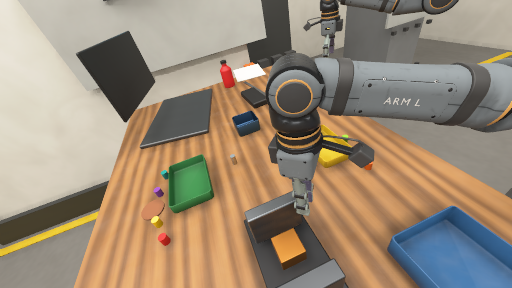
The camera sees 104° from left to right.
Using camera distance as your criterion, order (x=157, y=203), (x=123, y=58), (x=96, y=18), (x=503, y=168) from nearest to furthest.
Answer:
(x=157, y=203) < (x=123, y=58) < (x=96, y=18) < (x=503, y=168)

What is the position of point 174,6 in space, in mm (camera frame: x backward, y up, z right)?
(-1250, 853, -506)

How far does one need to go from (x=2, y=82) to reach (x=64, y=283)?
53.12 inches

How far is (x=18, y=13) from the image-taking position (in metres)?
1.088

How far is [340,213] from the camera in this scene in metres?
0.470

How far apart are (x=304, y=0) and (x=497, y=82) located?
12.776 ft

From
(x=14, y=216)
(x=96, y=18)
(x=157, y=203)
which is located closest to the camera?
(x=157, y=203)

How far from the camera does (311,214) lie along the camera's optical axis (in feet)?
1.583

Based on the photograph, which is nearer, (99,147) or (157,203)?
(157,203)

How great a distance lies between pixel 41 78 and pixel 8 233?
1441 mm

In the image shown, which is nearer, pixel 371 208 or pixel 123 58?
pixel 371 208

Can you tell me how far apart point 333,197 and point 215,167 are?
377 mm

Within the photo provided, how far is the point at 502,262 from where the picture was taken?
13.49 inches

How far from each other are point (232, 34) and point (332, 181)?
1318 millimetres

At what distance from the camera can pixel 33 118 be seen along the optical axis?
1362 millimetres

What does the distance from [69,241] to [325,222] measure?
6.999 ft

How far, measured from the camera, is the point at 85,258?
50.9cm

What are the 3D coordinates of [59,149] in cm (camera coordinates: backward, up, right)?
(-152.1, -4.2, -148.4)

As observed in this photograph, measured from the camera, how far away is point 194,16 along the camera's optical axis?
1312 millimetres

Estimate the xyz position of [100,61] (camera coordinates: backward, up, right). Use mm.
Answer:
(-711, 291, -549)

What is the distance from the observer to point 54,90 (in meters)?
1.319

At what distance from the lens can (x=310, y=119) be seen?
0.813 feet

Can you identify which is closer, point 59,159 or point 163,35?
point 163,35
